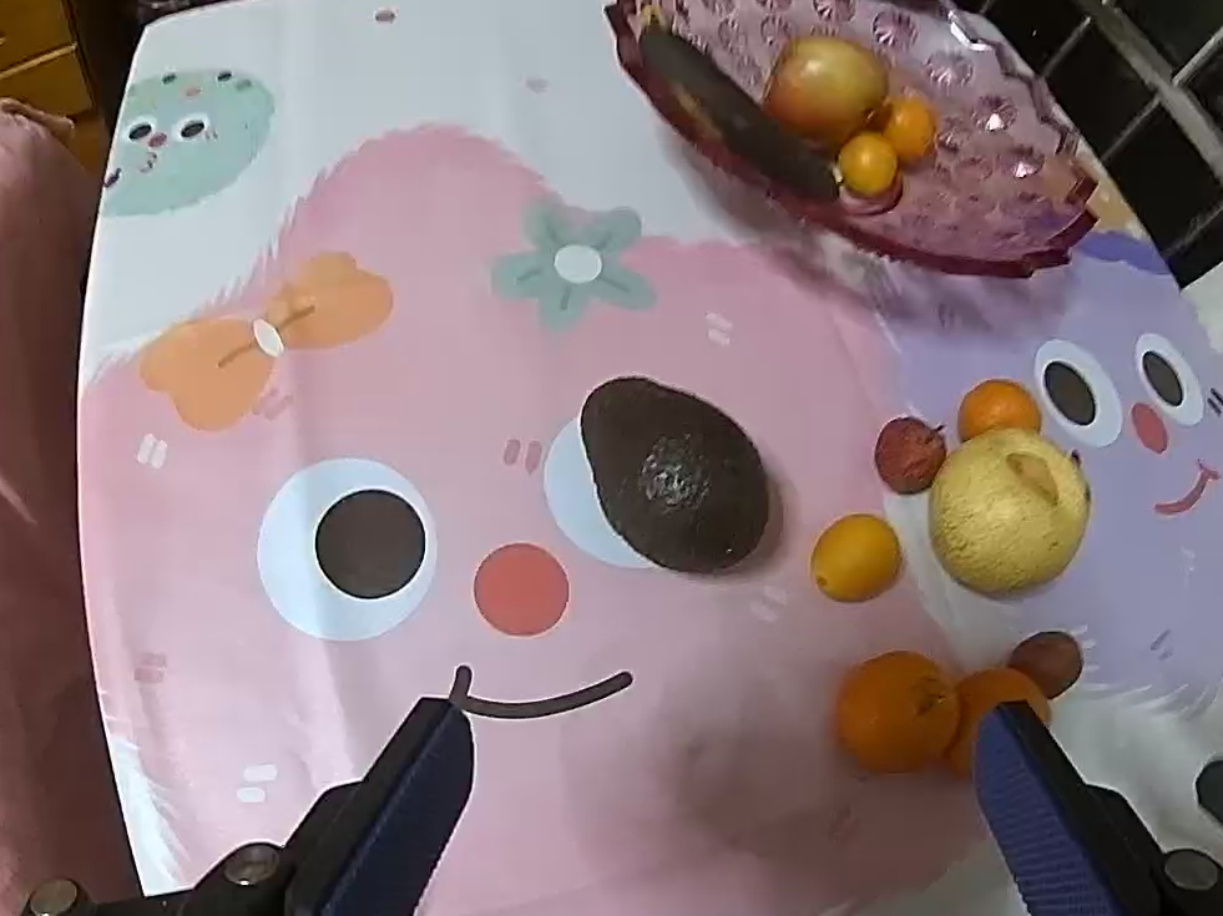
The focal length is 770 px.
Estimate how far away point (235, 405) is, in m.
0.257
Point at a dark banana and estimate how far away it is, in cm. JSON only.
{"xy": [738, 114], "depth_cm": 29.7}
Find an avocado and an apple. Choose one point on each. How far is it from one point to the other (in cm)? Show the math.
Avocado: pixel (675, 489), depth: about 24.7 cm
Apple: pixel (824, 86), depth: about 34.1 cm
Gap across the image: about 21.7 cm
Depth gap = 34.1 - 24.7 = 9.4 cm
Total distance = sqrt(gap across the image^2 + depth gap^2) = sqrt(21.7^2 + 9.4^2) = 23.6 cm
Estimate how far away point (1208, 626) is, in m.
0.369
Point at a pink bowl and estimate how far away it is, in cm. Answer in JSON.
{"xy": [1005, 190], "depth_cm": 39.2}
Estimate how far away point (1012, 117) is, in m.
0.402
